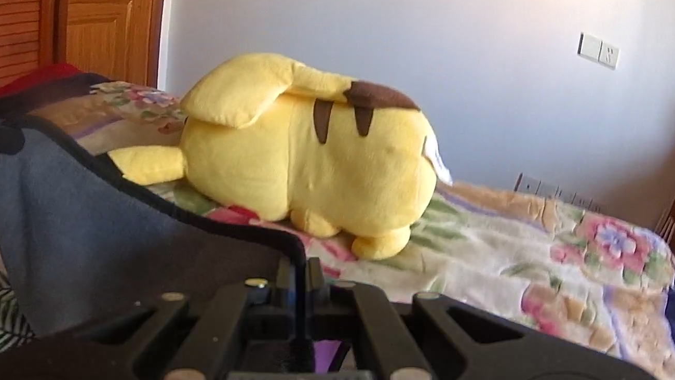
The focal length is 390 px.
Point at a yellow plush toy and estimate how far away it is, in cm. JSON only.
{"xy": [279, 139], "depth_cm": 52.4}
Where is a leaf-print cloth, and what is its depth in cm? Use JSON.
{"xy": [590, 279], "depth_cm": 49.1}
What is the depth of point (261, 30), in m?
1.611
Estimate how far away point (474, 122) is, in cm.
136.8
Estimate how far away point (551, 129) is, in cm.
123.4
